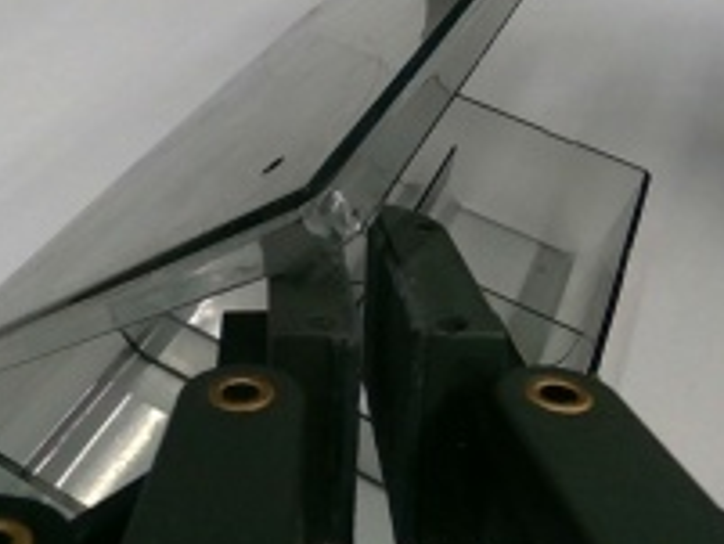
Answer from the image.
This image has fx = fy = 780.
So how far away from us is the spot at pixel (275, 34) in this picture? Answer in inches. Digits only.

13.9

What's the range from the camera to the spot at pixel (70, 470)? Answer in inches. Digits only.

7.8

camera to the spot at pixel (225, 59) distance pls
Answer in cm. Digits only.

33.4

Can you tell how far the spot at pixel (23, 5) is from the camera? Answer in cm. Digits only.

33.0

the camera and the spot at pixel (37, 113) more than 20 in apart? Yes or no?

No

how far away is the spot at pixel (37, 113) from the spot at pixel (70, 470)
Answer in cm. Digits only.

15.1

